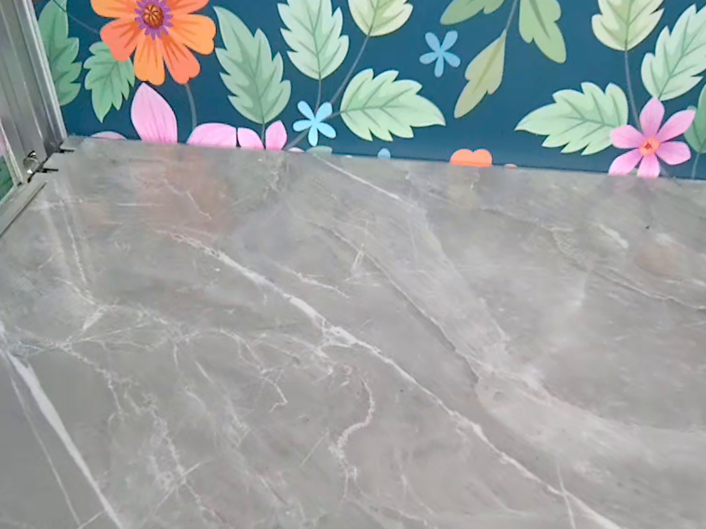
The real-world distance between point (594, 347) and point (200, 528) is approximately 0.21 m.
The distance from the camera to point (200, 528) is 0.20 m.
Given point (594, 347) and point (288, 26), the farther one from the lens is point (288, 26).
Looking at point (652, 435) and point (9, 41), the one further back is point (9, 41).
